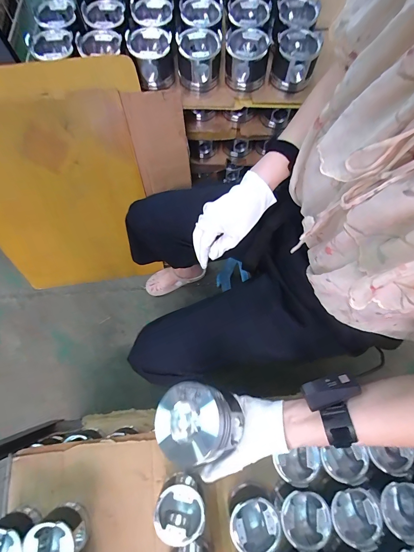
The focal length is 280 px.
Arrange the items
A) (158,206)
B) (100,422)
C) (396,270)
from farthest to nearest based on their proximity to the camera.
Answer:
(100,422)
(158,206)
(396,270)

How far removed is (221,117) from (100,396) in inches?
40.52

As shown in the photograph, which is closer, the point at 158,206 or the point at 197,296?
the point at 158,206

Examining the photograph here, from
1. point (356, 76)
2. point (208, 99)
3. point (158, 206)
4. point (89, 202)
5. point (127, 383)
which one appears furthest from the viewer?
point (127, 383)

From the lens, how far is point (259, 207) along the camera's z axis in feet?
1.38

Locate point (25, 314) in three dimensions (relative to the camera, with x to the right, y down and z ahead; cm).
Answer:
(-72.2, 15.3, 110.7)

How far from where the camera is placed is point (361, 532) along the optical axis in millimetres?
567

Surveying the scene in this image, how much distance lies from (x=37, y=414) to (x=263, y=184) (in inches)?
43.94

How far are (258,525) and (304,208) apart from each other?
64.2 centimetres

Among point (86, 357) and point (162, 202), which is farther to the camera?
point (86, 357)

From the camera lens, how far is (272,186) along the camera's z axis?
0.42 m

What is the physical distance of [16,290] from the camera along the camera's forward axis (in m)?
1.11

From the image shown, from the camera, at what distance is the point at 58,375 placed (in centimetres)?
102.6

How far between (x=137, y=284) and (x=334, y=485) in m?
0.87

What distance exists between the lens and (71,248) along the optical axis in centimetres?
103.4

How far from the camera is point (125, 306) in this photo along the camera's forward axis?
1.12 m

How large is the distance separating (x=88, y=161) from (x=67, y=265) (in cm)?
45.6

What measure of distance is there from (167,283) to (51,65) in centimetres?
71.1

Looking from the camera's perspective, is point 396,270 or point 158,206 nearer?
point 396,270

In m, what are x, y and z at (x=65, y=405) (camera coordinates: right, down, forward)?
(-0.504, 0.462, 0.993)

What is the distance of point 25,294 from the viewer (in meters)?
1.11

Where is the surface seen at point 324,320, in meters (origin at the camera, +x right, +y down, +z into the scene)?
(0.206, 0.078, 0.487)

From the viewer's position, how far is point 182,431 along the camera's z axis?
37.5 centimetres
